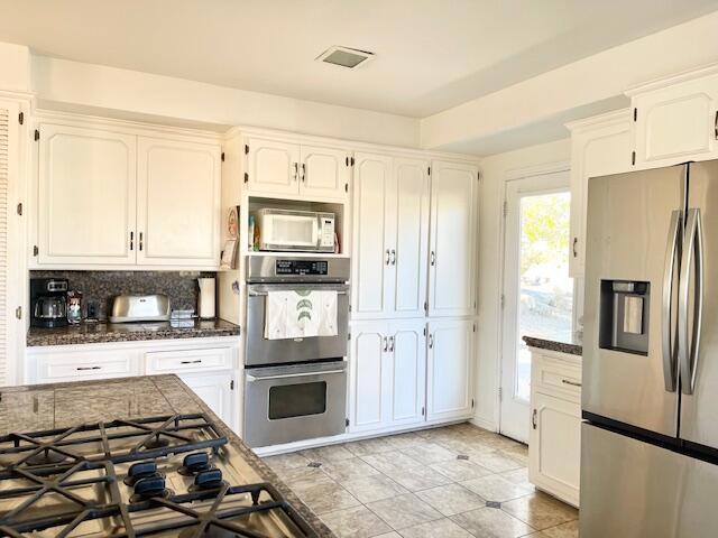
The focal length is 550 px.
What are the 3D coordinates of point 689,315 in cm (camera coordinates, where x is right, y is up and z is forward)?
(121, -17, 200)

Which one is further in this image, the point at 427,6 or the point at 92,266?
the point at 92,266

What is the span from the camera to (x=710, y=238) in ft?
6.45

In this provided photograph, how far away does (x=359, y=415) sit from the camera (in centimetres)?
393

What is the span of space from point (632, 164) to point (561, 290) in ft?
4.41

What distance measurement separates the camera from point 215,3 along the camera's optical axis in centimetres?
239

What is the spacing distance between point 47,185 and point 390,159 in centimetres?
223

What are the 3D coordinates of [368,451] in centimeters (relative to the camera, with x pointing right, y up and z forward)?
(7, -127, 380)

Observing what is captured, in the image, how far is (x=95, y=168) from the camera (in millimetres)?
3346

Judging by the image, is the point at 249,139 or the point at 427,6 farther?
the point at 249,139

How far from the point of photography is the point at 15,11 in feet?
8.22

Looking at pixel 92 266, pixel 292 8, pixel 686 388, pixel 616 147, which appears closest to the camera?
pixel 686 388

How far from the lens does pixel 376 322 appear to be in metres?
3.97

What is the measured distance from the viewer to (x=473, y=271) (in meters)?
4.39

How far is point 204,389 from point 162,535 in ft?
8.56

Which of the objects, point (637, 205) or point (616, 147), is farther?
point (616, 147)

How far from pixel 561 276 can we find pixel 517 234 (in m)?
0.51

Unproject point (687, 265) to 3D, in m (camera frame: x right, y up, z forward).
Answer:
(1.20, 0.01, 2.00)

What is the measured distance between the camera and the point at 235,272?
358 cm

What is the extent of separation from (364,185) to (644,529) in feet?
8.59

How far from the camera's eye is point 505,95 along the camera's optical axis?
3.45m

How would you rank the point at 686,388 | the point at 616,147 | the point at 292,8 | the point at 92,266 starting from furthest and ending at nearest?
the point at 92,266 > the point at 616,147 > the point at 292,8 > the point at 686,388

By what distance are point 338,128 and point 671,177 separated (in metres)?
2.37
